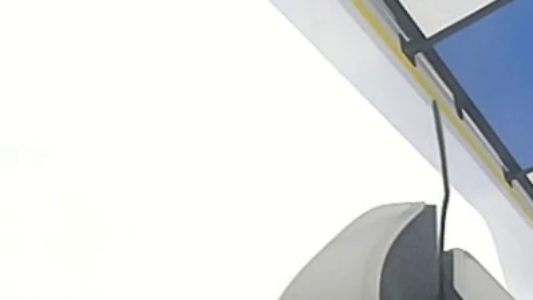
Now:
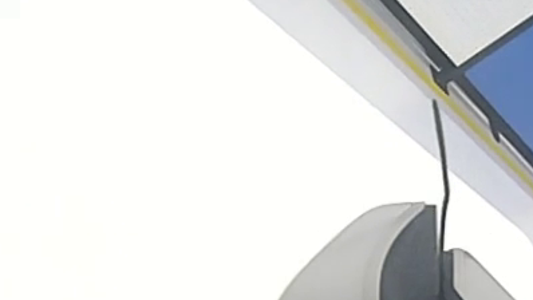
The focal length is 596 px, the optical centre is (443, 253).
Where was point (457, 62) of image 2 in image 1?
[427, 33]
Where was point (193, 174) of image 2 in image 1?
[151, 131]
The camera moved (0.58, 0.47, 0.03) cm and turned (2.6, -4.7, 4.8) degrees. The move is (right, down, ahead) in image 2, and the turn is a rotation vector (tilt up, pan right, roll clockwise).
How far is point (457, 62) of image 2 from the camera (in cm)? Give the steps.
Match in image 1: (427, 33)
Lens distortion: small
Without the rotation = (427, 33) rotated by (-2.6, 4.7, -4.8) degrees = (459, 63)
Parallax in x = 459 − 457 = 2 px, too small to triangulate
Depth by eye ≈ 283.4 cm
